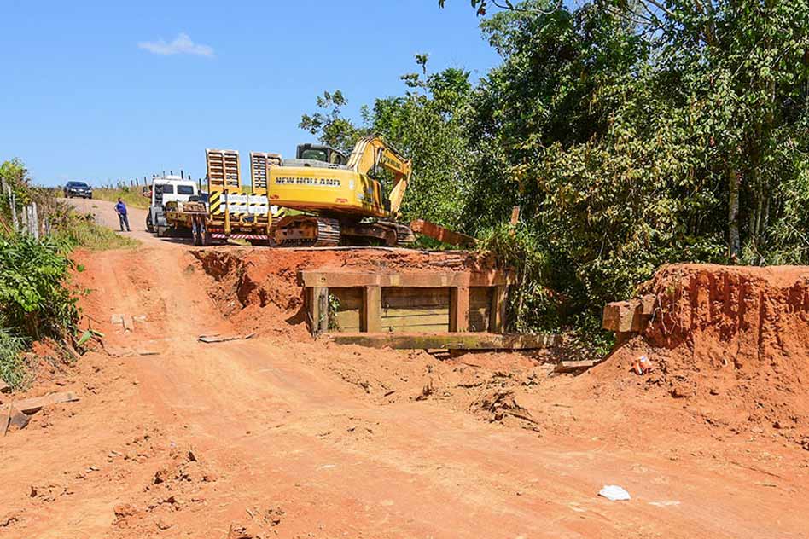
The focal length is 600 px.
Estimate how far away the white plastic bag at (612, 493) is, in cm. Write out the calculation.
Edge pixels: (597, 493), (629, 493)
Physical size ≈ 22.7 cm
Size in pixels = 629 - 597 = 32 px
Depth = focal length * physical size / size in pixels = 600 * 22.7 / 32 = 425.6 cm
